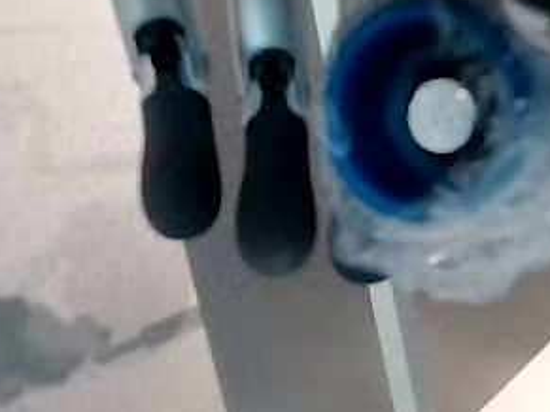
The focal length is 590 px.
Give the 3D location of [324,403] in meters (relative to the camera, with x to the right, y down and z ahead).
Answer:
(0.058, 0.235, 0.678)

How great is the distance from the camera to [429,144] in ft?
0.364

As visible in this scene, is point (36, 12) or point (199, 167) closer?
point (199, 167)

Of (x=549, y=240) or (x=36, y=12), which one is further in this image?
(x=36, y=12)

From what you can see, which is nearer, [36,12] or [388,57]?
[388,57]

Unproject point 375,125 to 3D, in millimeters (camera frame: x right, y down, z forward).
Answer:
(20, -15, 114)

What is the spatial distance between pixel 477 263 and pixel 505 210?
15mm

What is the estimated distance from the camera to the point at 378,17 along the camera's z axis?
115 millimetres

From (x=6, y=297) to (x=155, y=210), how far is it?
0.451m

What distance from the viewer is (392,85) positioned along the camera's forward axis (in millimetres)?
115

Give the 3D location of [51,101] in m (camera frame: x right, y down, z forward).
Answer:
(-0.194, -0.090, 0.567)

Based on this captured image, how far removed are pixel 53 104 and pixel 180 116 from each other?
0.482m

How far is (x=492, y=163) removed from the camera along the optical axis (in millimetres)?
105

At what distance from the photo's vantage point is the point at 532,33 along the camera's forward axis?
0.103 meters

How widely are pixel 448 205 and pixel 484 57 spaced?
0.027 m

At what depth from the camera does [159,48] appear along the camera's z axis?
0.125 metres

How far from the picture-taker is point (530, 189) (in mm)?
104

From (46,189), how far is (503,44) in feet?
1.656

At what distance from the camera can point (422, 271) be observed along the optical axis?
120mm

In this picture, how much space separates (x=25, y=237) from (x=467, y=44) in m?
0.495

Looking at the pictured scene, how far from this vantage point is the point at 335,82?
0.385 feet
